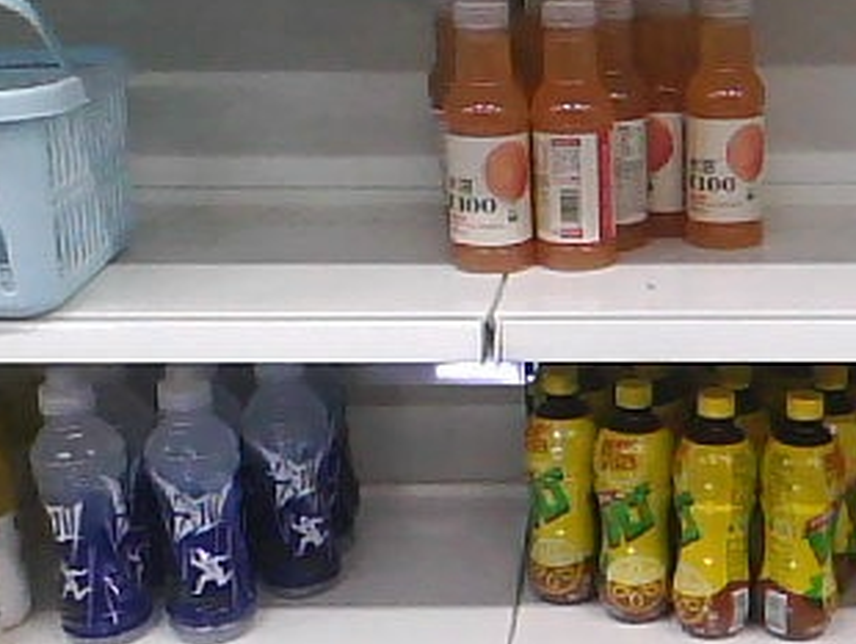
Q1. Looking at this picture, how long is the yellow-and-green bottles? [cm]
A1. 20.6cm

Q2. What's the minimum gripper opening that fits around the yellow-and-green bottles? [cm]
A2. 5.9cm

